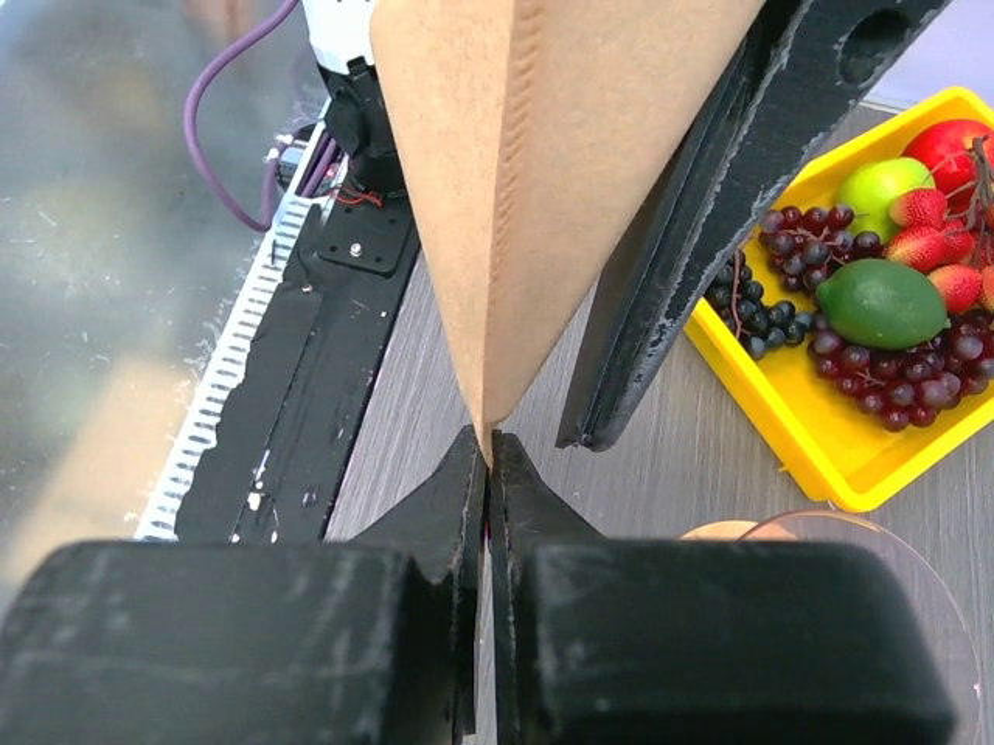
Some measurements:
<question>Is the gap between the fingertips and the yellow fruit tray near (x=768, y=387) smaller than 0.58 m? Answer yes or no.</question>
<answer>yes</answer>
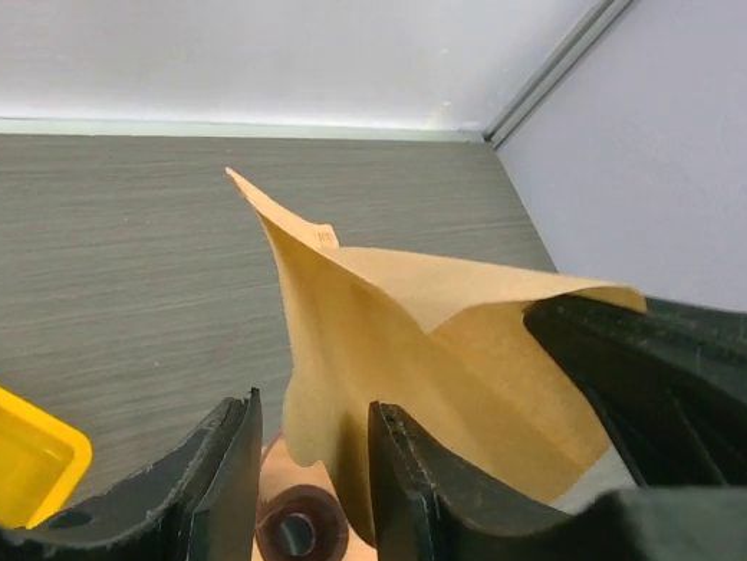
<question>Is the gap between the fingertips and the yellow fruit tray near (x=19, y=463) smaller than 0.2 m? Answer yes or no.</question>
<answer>no</answer>
